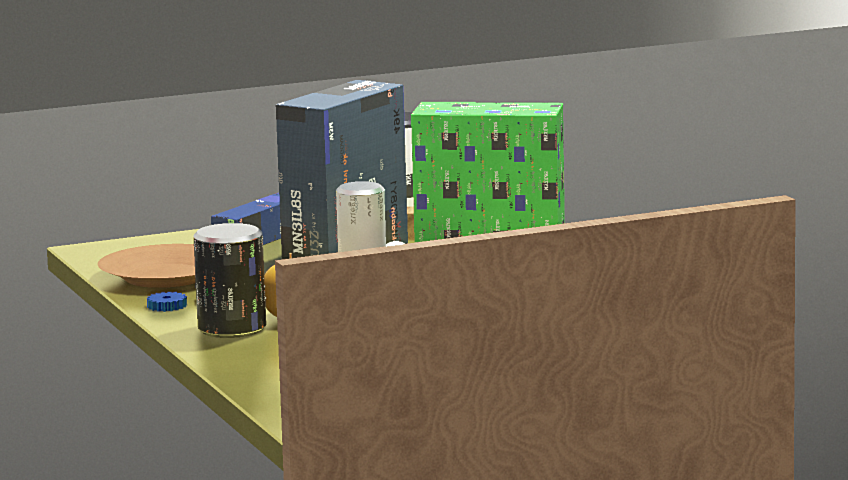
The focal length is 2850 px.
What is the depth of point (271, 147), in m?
7.344
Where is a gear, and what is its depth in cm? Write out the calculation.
Position in the image: (166, 301)
Edge pixels: (147, 302), (186, 302)
Size in pixels = 186 − 147 = 39 px
Real size ≈ 4.3 cm
Depth = focal length × real size / size in pixels = 2850 × 4.3 / 39 = 314.2 cm
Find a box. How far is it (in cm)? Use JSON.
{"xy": [336, 156], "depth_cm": 323.3}
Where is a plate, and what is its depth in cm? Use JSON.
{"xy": [153, 265], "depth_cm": 333.3}
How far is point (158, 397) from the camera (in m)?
5.264
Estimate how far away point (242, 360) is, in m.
2.959
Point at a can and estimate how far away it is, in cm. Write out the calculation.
Position in the image: (229, 280)
Edge pixels: (227, 223), (232, 337)
Size in pixels = √((232 − 227)² + (337 − 223)²) = 114 px
Real size ≈ 12.3 cm
Depth = focal length × real size / size in pixels = 2850 × 12.3 / 114 = 307.5 cm
